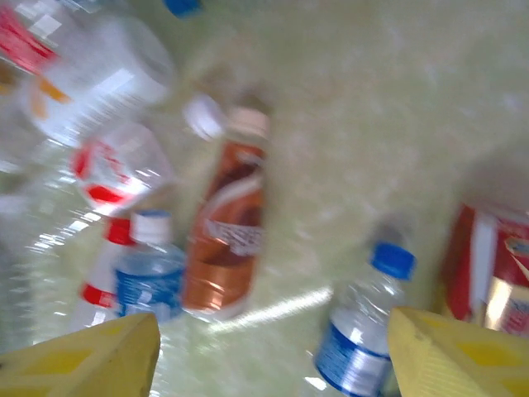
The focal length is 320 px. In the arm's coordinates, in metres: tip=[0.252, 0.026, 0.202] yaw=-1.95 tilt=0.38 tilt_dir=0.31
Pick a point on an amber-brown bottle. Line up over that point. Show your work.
Amber-brown bottle: pixel (226, 231)
Going straight down, the gripper lands at: (325, 209)
Error right in the picture ≈ -0.068 m
Error up in the picture ≈ -0.009 m
Picture right, in the arm's axes = (cos(yaw), sin(yaw)) = (cos(-1.95), sin(-1.95)) = (-0.370, -0.929)
Picture up, in the arm's axes = (-sin(yaw), cos(yaw)) = (0.929, -0.370)
Move = error right * picture right + error up * picture up = -0.068 * (-0.370, -0.929) + (-0.009) * (0.929, -0.370) = (0.017, 0.067) m
Goal = tip + move = (0.252, 0.026) + (0.017, 0.067) = (0.269, 0.093) m
Distance to move = sqrt(0.017^2 + 0.067^2) = 0.069 m
Already lined up (within 0.02 m)? 0.069 >= 0.02, so no
